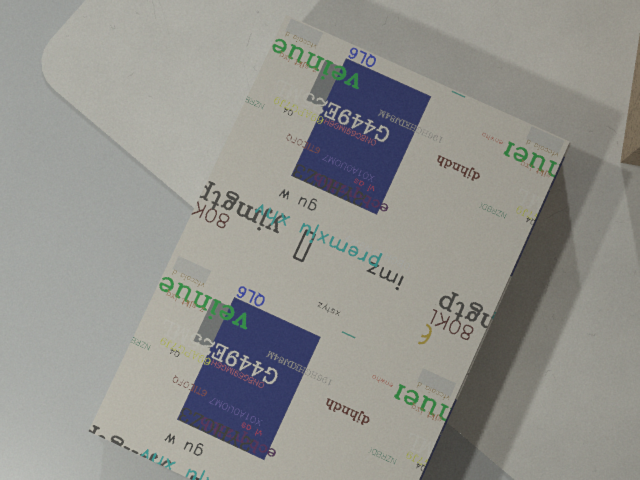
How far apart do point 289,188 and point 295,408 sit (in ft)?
0.31

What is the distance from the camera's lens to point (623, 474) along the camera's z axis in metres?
0.61

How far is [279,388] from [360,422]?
0.123 ft

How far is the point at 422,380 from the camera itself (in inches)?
23.29

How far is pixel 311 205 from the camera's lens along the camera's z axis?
60.0cm

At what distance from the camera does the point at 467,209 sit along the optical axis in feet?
1.97

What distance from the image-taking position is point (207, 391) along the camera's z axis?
1.940 feet

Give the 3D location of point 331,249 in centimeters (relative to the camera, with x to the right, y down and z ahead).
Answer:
(0.5, 0.4, 59.8)

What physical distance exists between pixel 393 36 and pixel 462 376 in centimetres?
16.1

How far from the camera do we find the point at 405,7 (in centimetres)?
63.9

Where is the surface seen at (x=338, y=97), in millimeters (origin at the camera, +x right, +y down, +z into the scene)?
(8, -62, 606)

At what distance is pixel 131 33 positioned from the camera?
2.095 ft

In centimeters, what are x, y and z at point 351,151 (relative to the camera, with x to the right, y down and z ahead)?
(1.4, -3.9, 60.3)

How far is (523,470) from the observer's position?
615 mm

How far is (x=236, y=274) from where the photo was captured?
0.60 meters

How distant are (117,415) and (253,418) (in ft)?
0.19

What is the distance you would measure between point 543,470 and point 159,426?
171 mm

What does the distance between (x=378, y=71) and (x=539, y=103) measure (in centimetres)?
8.0
